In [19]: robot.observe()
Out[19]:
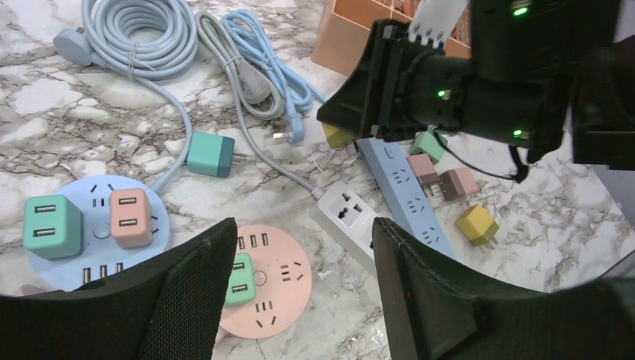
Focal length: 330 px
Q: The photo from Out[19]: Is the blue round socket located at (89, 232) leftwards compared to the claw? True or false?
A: True
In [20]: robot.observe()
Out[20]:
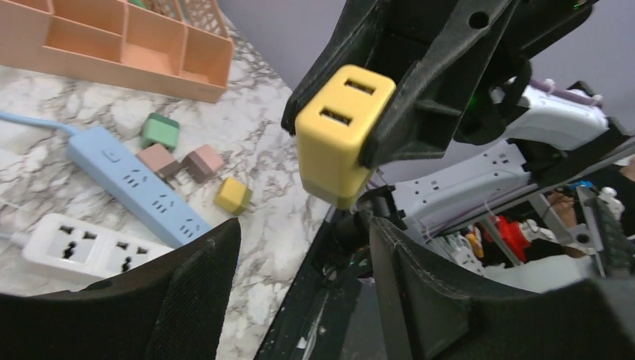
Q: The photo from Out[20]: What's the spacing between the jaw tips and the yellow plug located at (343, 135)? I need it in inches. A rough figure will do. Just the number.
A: 2
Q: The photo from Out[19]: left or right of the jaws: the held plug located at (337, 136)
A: right
